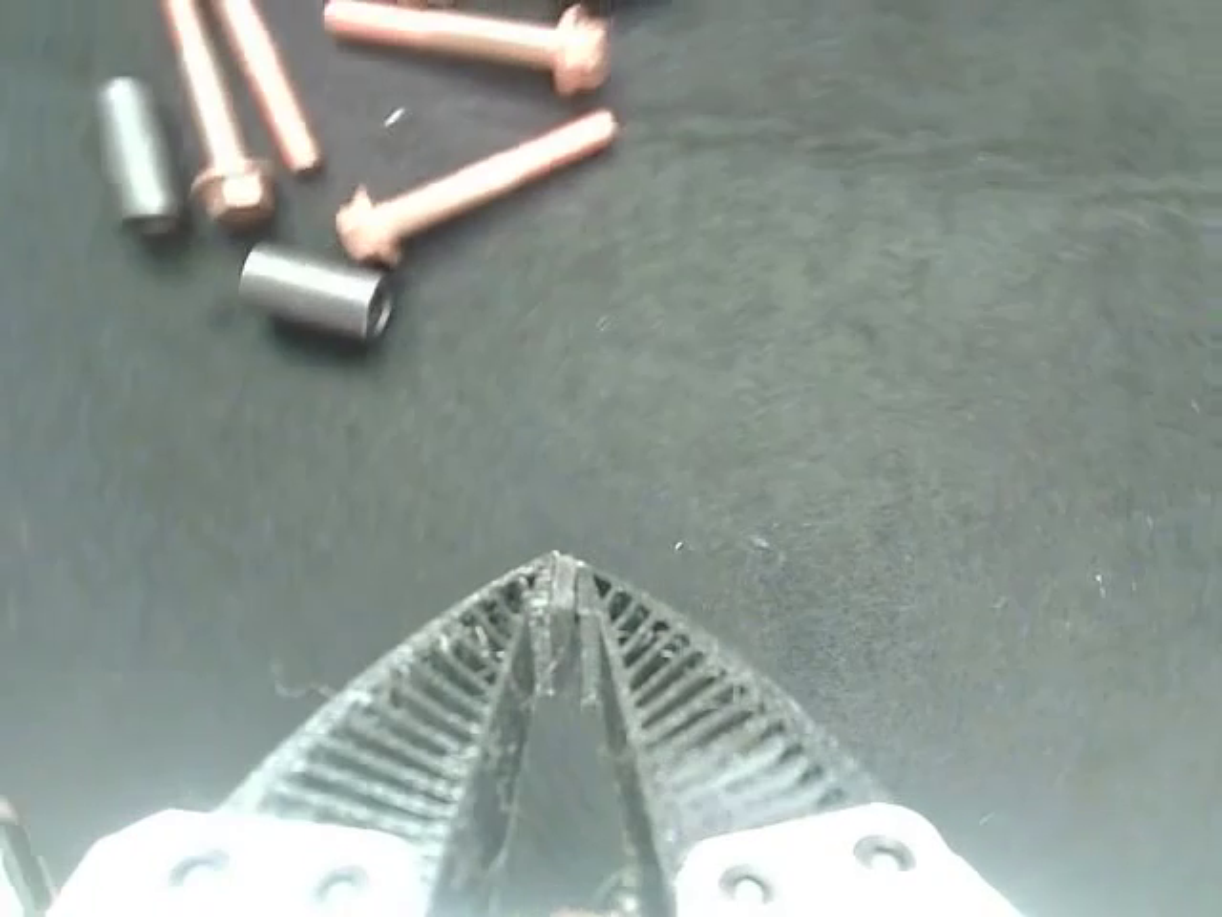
How broad is the lone sleeve? Measure in centimeters. Reply in plain English.
In reality, the lone sleeve is 1.8 cm wide.
Find the depth of the lone sleeve. Measure in centimeters. Reply in plain English.
The lone sleeve sits 22.4 cm from the camera.
